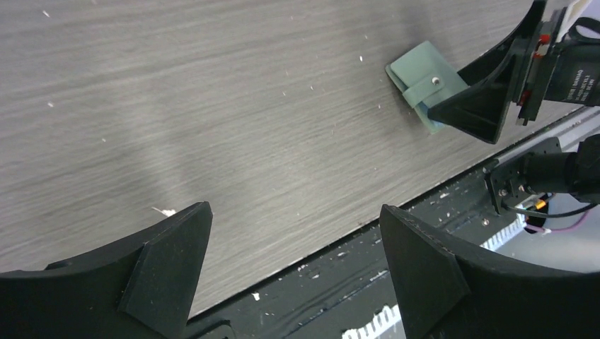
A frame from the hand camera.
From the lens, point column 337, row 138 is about 353 mm away.
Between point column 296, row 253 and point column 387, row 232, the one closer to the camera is point column 387, row 232.
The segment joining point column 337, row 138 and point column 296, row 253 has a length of 137 mm.
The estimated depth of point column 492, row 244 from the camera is 464 mm.
